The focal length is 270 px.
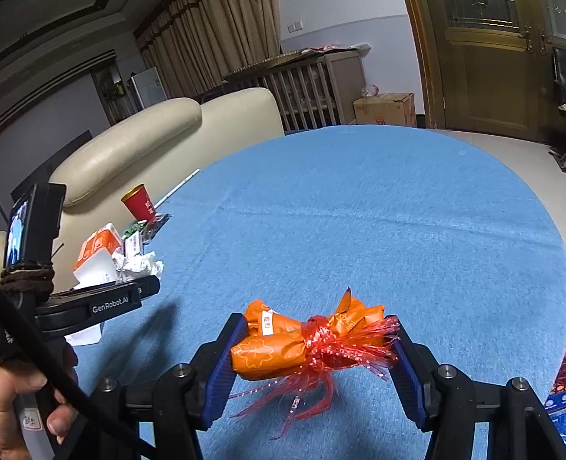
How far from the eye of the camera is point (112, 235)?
474mm

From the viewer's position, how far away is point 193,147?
796 millimetres

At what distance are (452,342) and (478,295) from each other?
2.31 inches

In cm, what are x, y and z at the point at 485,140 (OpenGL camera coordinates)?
(170.6, 81.3, -172.2)

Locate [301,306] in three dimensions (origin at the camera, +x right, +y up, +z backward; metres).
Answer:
(0.018, -0.077, -0.261)

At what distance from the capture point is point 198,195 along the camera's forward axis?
2.019ft

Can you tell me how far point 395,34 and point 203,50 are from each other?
251.3 cm

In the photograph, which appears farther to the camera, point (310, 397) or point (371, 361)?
point (310, 397)

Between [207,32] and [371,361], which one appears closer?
[371,361]

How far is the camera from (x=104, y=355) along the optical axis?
0.284m

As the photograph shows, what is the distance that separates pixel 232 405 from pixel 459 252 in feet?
0.903

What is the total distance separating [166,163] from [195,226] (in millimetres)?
373

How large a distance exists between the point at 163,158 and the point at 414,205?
0.692m

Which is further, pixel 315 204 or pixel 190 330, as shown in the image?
pixel 315 204

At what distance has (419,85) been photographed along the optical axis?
1.984 metres

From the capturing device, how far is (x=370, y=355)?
3.72 inches

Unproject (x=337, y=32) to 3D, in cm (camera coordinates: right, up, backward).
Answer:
(46.6, 195.3, -206.1)

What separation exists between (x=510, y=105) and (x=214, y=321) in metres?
2.698

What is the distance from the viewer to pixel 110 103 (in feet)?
11.344

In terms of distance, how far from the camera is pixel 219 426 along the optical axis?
0.178 metres

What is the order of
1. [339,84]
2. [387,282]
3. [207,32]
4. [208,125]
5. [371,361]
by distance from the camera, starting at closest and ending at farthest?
[371,361]
[387,282]
[208,125]
[339,84]
[207,32]

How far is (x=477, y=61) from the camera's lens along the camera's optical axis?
1501 millimetres

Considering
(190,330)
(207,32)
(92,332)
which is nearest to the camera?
(190,330)
